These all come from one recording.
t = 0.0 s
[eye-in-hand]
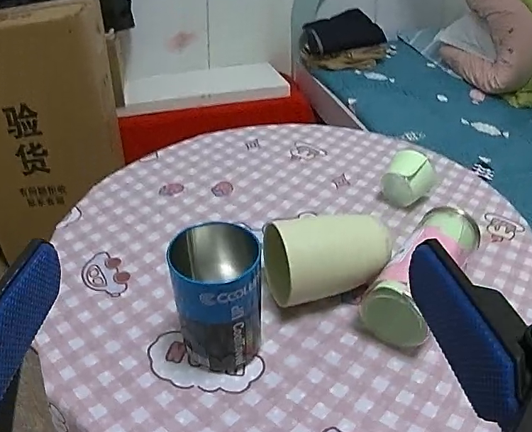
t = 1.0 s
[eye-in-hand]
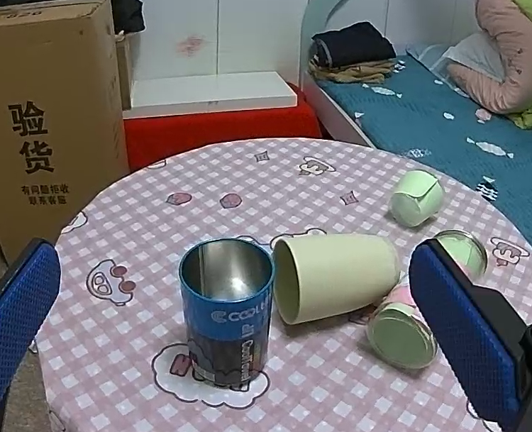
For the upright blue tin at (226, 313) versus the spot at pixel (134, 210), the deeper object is the spot at pixel (134, 210).
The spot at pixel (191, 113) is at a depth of 62.7 inches.
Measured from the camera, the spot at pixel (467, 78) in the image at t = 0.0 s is 62.4 inches away.
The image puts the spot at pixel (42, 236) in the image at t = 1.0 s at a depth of 51.3 inches.
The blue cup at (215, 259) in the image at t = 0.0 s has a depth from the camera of 12.9 inches.
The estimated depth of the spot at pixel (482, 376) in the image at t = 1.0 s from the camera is 3.1 inches.
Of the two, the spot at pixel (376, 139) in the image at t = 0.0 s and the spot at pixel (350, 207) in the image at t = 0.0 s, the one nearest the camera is the spot at pixel (350, 207) in the image at t = 0.0 s.
